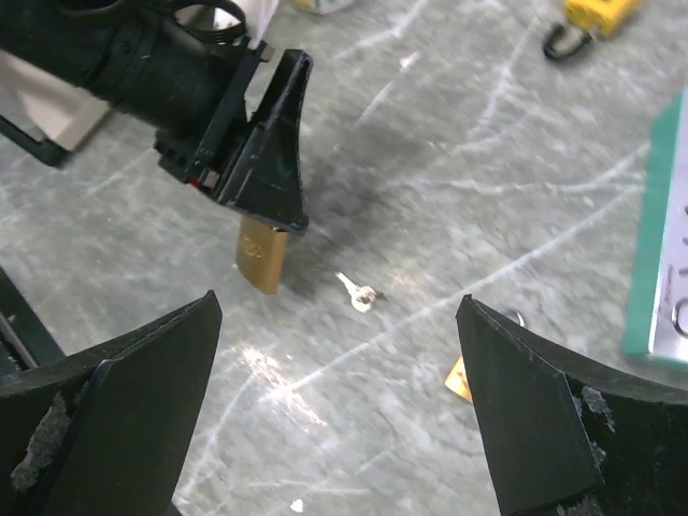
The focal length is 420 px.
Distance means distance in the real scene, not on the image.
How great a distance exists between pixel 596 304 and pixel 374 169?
203 mm

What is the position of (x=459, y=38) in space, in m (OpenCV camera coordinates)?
(0.099, -0.201, 0.387)

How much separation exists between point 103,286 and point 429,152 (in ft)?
1.090

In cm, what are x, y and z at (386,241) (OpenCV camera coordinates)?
(2.8, -1.2, 34.9)

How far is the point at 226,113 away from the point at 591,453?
0.764ft

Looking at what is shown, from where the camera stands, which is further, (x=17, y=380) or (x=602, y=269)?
(x=602, y=269)

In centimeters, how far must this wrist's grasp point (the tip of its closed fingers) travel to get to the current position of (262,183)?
14.2

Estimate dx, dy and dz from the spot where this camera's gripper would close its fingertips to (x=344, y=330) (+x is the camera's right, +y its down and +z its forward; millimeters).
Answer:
(-1, 41, 188)

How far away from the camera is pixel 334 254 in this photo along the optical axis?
1.173 feet

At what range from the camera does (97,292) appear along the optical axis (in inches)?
16.01

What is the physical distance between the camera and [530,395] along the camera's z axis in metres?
0.087

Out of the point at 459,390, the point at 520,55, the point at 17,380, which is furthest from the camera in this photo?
the point at 520,55

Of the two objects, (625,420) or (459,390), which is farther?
(459,390)

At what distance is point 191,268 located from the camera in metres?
0.388

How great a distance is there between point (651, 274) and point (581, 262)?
49mm

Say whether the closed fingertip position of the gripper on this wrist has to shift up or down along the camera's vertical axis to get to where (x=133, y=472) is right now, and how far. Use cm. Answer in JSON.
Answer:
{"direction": "down", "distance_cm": 3.0}

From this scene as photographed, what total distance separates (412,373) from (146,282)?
25.9cm

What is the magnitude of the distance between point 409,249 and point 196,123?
184mm

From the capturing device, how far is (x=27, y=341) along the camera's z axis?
16.30 inches

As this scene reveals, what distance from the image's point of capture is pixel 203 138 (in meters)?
0.237

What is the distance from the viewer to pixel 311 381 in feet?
1.090

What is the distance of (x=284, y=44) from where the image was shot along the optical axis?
17.15 inches

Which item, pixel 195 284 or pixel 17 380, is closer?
pixel 17 380

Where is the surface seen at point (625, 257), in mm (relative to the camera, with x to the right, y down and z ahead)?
(197, 1, 302)

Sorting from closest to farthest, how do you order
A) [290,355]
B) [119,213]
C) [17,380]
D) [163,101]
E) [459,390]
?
[17,380], [163,101], [459,390], [290,355], [119,213]

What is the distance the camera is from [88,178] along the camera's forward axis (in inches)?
17.73

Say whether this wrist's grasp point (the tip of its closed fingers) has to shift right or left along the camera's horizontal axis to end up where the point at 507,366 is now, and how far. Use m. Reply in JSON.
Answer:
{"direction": "right", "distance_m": 0.042}
